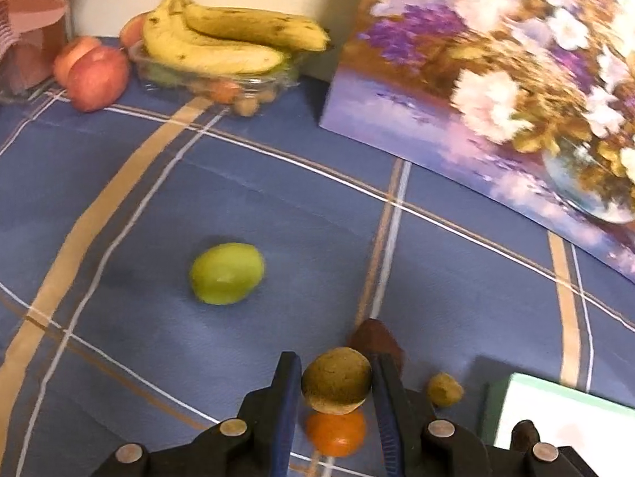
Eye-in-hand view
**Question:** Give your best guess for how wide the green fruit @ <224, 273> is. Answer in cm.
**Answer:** Around 5.1 cm across.

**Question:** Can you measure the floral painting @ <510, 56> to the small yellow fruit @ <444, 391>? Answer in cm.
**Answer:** It's about 29.2 cm.

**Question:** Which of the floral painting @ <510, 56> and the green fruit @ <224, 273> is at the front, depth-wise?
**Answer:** The green fruit is the nearer one.

